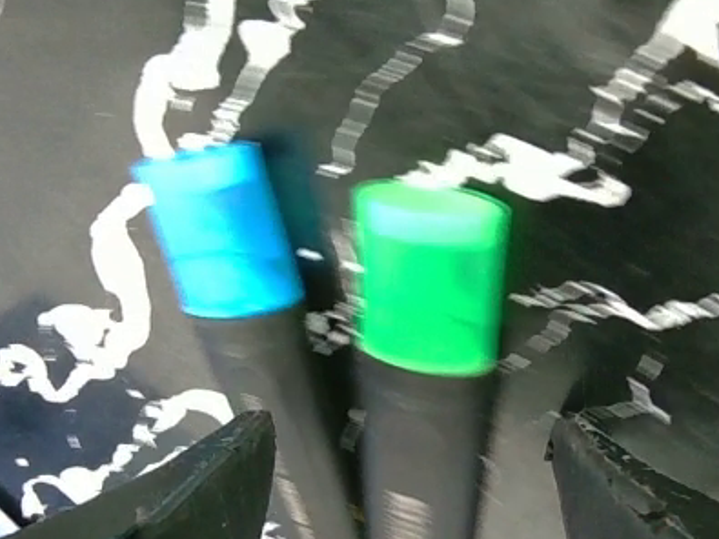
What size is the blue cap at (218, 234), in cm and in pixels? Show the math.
Real span ≈ 3.3 cm
Endpoints: (193, 152), (244, 315)
Apparent span = √((244 - 193)² + (315 - 152)²) = 171 px
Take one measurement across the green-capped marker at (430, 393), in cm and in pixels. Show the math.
Real span ≈ 2.6 cm
Endpoints: (363, 393), (492, 393)
Apparent span = 492 - 363 = 129 px
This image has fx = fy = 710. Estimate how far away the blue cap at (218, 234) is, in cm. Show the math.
Depth = focal length · real span / apparent span = 710 · 3.3 / 171 = 13.7 cm
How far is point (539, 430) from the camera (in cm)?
15.4
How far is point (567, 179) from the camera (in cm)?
12.7
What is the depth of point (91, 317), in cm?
18.5
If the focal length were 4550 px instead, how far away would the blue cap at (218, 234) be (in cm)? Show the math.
Depth = focal length · real span / apparent span = 4550 · 3.3 / 171 = 87.8 cm
